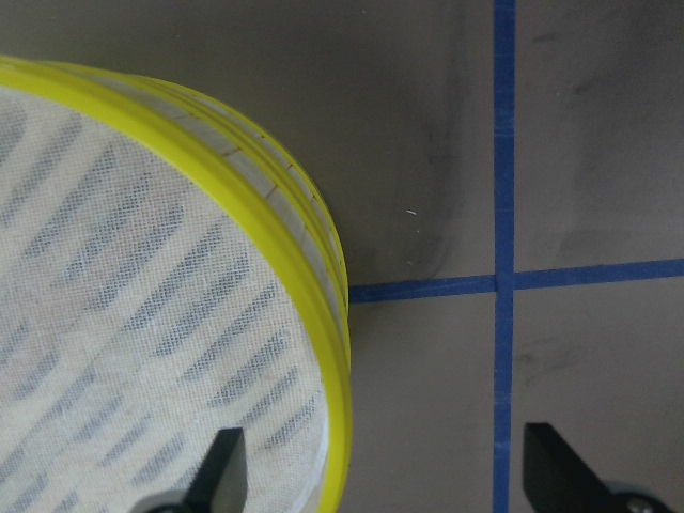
Can you measure pixel 157,290 to pixel 454,342, in millimeters?

165 mm

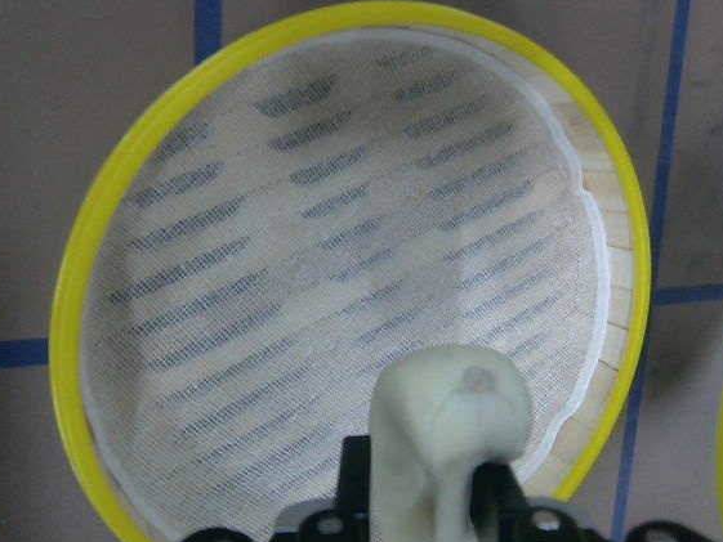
Can you measure pixel 193,434 to pixel 614,164, in millimeters?

192 mm

